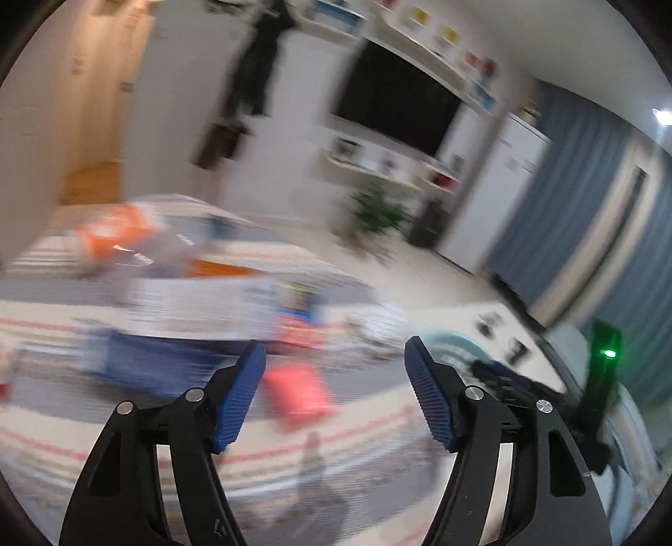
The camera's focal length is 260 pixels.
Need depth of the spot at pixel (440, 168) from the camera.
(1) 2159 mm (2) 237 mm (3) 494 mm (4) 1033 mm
1
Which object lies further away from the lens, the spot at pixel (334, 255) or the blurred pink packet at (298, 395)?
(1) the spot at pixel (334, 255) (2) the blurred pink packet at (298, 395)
1
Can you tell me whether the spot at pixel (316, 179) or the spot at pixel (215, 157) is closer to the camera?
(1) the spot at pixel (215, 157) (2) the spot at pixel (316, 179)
1
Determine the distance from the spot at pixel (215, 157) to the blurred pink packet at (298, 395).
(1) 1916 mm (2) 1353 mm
2
